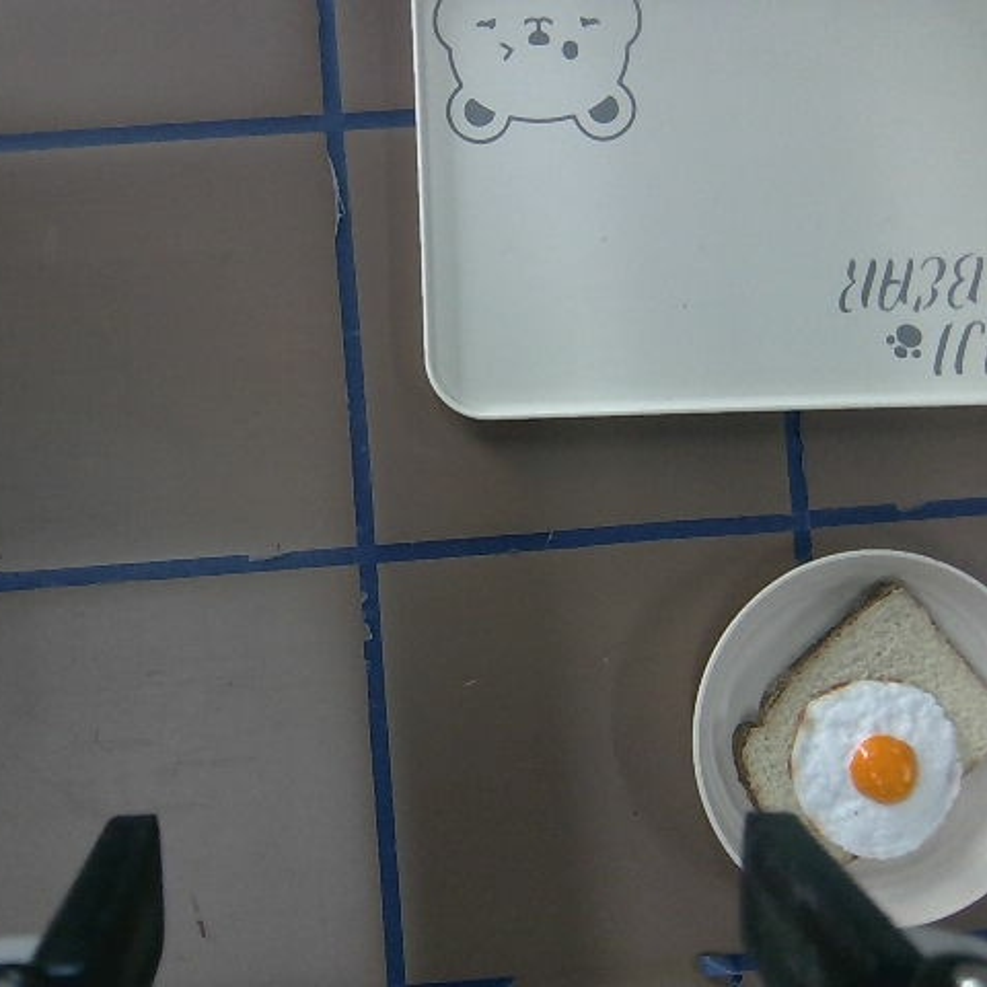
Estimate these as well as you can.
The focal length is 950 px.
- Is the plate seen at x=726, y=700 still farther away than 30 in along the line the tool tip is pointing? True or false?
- false
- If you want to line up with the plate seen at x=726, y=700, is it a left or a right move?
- right
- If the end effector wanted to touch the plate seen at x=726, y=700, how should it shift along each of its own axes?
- 7.0 in to the right, then 3.6 in down, then 13.7 in forward
